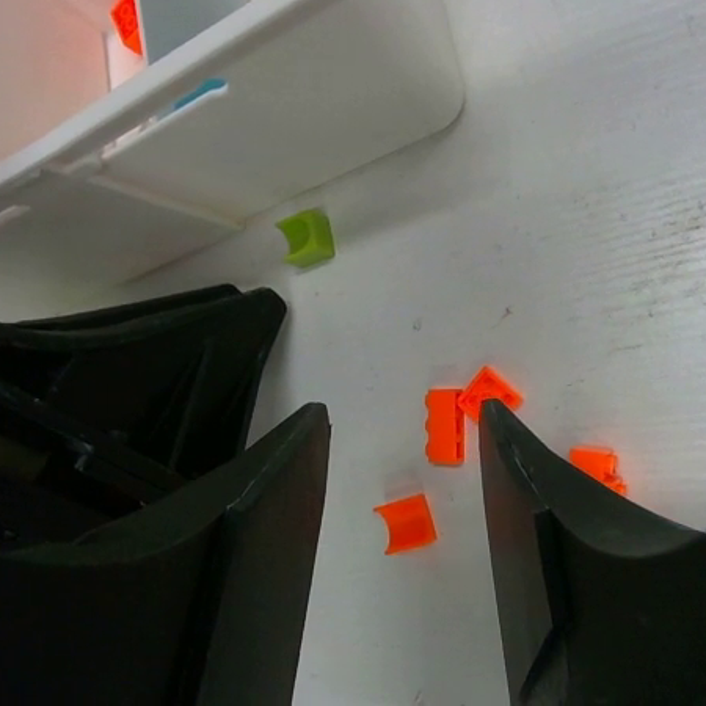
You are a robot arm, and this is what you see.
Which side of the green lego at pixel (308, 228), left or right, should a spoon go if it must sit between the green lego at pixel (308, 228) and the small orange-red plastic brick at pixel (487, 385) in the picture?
right
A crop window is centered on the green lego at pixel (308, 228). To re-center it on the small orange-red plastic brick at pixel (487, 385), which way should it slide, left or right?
right
